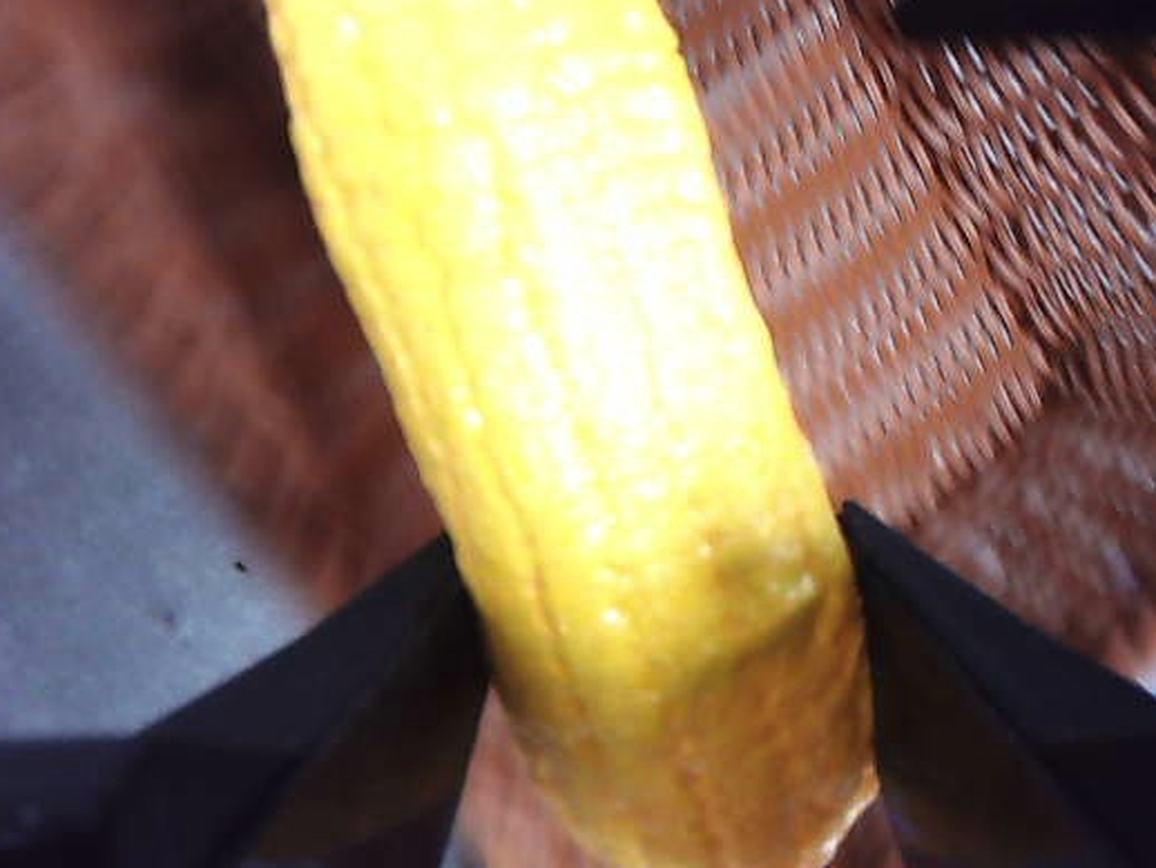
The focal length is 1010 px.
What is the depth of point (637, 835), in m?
0.136
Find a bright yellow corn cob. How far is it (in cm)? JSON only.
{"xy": [565, 358], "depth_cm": 12.0}
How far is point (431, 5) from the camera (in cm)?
11.4
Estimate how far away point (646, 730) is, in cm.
12.9
